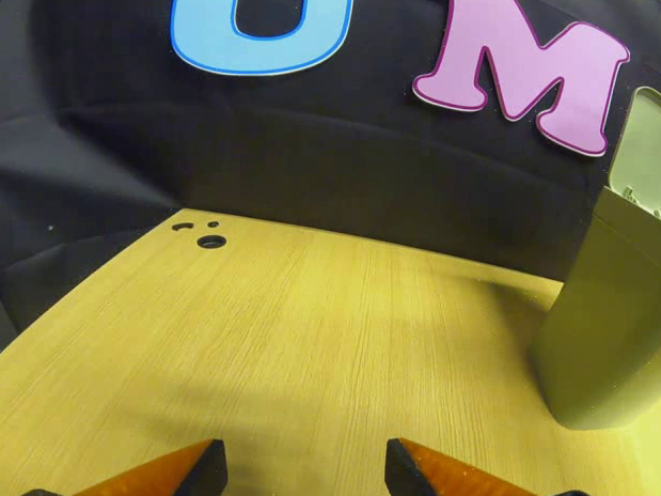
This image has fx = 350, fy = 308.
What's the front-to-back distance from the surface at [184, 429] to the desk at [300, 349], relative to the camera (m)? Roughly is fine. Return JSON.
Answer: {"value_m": 0.14}
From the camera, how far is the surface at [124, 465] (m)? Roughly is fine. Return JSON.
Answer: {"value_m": 0.20}
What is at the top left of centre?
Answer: a blue letter
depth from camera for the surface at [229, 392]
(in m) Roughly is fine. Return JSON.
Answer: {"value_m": 0.31}
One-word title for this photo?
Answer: Tabletop
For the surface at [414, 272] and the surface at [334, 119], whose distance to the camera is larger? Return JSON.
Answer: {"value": "surface at [414, 272]"}
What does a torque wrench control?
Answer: how tightly a bolt is turned
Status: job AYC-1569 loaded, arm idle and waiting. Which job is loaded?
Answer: AYC-1569
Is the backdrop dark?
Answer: yes, it's black
